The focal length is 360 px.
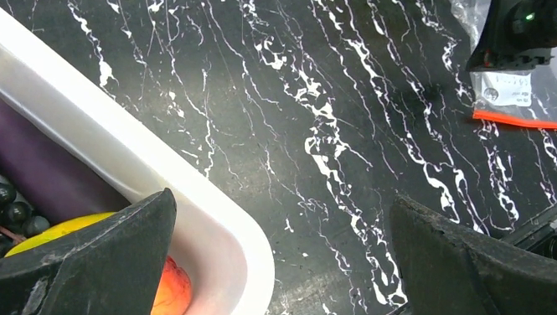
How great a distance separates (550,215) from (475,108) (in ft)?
0.63

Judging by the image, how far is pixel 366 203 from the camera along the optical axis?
422mm

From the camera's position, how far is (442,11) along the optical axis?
22.74 inches

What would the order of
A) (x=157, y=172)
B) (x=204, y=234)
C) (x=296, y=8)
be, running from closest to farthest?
(x=157, y=172)
(x=204, y=234)
(x=296, y=8)

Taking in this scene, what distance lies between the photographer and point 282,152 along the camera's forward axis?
404 mm

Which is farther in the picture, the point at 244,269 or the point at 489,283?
the point at 244,269

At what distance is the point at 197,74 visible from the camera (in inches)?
15.62

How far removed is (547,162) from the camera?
556 millimetres

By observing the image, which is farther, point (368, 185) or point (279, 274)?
point (368, 185)

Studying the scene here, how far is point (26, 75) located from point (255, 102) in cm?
23.0

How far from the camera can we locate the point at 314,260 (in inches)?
14.94

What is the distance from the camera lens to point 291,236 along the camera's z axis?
379mm

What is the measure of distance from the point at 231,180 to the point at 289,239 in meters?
0.09

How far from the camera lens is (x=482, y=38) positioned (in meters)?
0.45

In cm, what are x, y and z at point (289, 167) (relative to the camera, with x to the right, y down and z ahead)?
(1.2, 1.1, 40.2)

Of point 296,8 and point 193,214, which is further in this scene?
point 296,8

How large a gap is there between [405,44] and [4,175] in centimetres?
50.1

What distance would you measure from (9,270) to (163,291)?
0.689 ft

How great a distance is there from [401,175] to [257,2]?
28.3cm

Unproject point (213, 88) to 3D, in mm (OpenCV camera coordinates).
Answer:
(-71, -76, 398)

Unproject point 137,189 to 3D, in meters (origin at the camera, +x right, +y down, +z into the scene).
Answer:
(-0.106, 0.024, 0.273)

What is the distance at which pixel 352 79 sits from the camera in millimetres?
470

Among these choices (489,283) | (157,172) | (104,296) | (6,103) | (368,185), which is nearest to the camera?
(489,283)
